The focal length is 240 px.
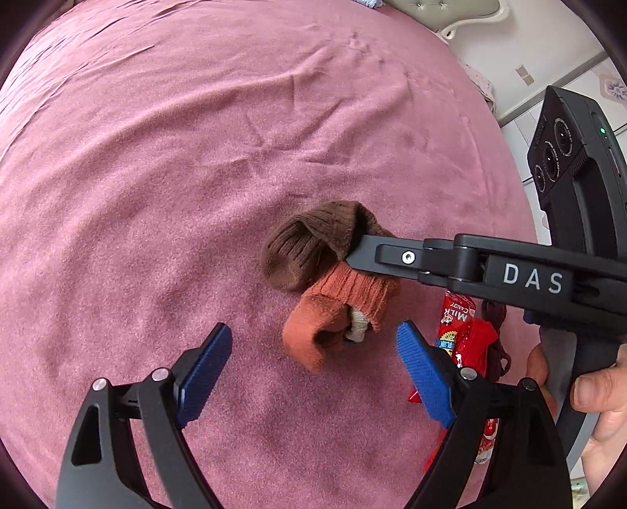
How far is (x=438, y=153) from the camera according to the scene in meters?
0.269

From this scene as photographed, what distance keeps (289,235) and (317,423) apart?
4.70 inches

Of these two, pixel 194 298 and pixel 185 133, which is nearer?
pixel 194 298

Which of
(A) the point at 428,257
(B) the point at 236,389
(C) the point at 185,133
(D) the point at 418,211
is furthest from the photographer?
(D) the point at 418,211

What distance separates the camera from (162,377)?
2.55 inches

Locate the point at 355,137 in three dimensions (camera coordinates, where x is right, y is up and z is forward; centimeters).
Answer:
(4.0, 12.2, 21.1)

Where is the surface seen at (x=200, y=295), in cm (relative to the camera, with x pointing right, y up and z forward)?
(-6.5, -1.9, 12.6)

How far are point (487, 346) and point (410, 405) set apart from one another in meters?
0.083

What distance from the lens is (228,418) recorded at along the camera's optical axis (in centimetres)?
11.2

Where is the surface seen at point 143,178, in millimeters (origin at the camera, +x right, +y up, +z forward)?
(-114, 56, 125)

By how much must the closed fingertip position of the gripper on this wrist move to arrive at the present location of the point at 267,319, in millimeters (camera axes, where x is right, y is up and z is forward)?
(-27, 1, 8)

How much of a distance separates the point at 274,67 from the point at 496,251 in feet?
0.900

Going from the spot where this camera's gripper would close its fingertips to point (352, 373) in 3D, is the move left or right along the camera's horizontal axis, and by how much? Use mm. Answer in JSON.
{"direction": "right", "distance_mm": 26}

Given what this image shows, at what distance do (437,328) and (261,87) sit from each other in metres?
0.280

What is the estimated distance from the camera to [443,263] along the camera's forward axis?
3.47 inches

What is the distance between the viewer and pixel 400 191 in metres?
0.214

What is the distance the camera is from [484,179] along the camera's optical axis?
31.2 cm

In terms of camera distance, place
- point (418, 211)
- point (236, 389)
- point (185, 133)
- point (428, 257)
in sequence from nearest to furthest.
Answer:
point (428, 257), point (236, 389), point (185, 133), point (418, 211)

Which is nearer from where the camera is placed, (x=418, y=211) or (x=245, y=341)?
(x=245, y=341)

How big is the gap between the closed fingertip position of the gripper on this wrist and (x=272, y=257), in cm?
4.3

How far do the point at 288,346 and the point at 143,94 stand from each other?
242 millimetres

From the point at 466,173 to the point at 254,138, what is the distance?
0.300 meters

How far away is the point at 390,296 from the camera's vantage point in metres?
0.131

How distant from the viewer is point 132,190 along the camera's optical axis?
0.120 m

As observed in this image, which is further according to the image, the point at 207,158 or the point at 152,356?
the point at 207,158

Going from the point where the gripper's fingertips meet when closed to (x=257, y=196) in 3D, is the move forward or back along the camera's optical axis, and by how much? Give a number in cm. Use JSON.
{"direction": "forward", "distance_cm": 2.5}

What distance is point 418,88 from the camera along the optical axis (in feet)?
1.058
